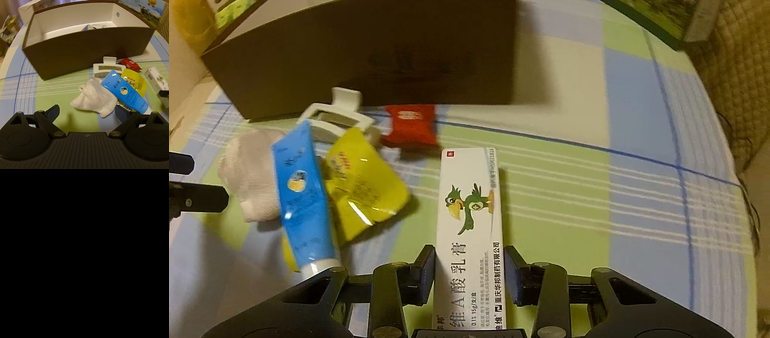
Range to the yellow pouch at pixel (135, 82)?
[a] 8.5 inches
[b] 4.3 inches
[c] 2.2 inches

a

Can you tell how far the blue tube at pixel (124, 92) is from the camera?
[a] 7.9 inches
[b] 16.9 inches

a

Which is nearest the camera out of the brown box at pixel (84, 52) and the point at (77, 72)?
[a] the brown box at pixel (84, 52)
[b] the point at (77, 72)

a

How far away does the point at (56, 107) sit from the point where this was shot?
[a] 5.0 inches
[b] 2.7 inches
[c] 1.4 inches

a

How far is the yellow pouch at pixel (135, 82) away from the brown box at pixel (84, 52)?
[a] 8.4 inches
[b] 12.7 inches
[c] 5.6 inches
[d] 19.0 inches

c

distance camera the point at (16, 44)
[a] 13.5 inches
[b] 48.5 inches
[c] 25.6 inches

a

What's nearer the camera in this picture, the point at (62, 27) or the point at (56, 53)?
[a] the point at (56, 53)
[b] the point at (62, 27)

a

distance camera the point at (11, 38)
[a] 27.6 inches
[b] 57.5 inches

a

